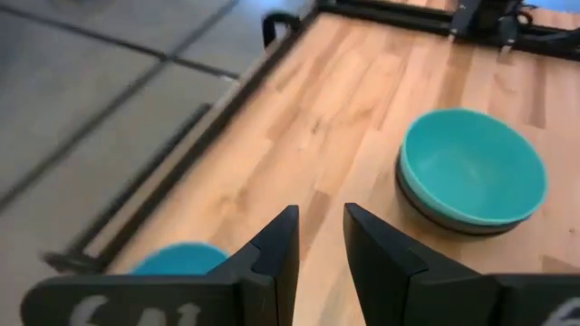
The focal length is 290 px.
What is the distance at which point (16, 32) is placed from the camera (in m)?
2.618

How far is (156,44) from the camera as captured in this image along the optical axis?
239.3cm

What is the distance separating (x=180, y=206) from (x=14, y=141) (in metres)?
2.123

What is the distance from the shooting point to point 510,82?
0.552 meters

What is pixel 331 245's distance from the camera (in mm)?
384

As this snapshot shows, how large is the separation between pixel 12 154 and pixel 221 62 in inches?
56.46

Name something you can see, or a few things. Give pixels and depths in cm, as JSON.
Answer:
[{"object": "lone cyan bowl", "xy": [177, 260], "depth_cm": 31.3}]

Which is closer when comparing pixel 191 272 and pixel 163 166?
pixel 191 272

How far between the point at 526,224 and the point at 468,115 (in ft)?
0.544

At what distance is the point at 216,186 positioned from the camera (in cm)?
44.6

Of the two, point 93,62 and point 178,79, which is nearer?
point 178,79

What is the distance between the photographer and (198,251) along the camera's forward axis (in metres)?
0.314

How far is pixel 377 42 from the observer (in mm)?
653

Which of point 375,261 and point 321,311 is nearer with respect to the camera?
point 375,261

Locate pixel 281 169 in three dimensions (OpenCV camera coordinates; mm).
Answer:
(-18, 6, 458)

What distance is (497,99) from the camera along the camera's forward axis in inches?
20.85

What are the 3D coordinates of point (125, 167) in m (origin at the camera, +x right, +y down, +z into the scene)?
(-0.950, 0.011, 1.656)

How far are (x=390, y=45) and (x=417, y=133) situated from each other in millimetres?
344
